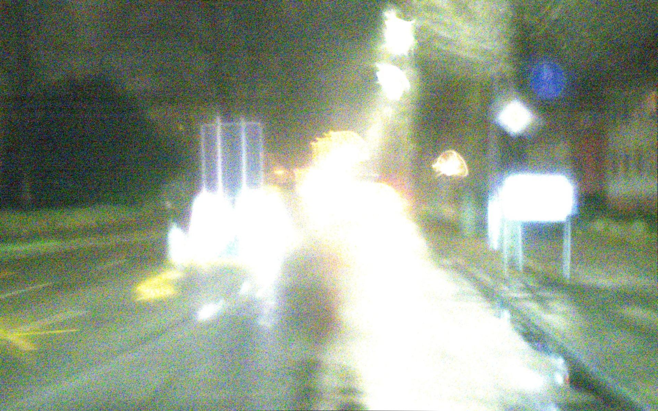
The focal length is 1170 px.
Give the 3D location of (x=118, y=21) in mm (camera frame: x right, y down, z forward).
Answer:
(-7331, -6281, 41246)

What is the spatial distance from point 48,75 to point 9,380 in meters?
43.7

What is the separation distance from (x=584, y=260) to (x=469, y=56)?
4.83m

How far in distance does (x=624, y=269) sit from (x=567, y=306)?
329 cm

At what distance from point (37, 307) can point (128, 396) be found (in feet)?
22.5

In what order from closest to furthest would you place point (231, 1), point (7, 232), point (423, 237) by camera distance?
point (423, 237) → point (7, 232) → point (231, 1)

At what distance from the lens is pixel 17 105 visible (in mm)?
51526

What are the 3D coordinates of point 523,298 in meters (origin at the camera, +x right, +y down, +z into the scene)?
(2.69, 1.32, 16.03)

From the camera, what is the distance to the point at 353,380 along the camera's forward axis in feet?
32.4

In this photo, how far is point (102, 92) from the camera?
199 ft

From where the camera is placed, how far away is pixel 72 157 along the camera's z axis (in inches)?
2243

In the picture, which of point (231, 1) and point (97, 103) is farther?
point (97, 103)

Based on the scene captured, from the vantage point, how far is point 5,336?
39.6 ft

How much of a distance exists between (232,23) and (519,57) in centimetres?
2567

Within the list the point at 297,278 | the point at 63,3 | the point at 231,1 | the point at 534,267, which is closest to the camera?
the point at 534,267

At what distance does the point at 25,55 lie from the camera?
5219 centimetres

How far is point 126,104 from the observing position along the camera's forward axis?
60561 mm

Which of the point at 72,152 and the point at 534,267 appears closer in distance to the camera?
the point at 534,267

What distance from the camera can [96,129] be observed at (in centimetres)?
5713

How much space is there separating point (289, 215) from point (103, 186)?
33.0m

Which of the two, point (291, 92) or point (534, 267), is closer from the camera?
point (534, 267)

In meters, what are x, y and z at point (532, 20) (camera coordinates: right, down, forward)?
(3.72, -3.26, 21.25)

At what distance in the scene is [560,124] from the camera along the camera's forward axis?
1888cm
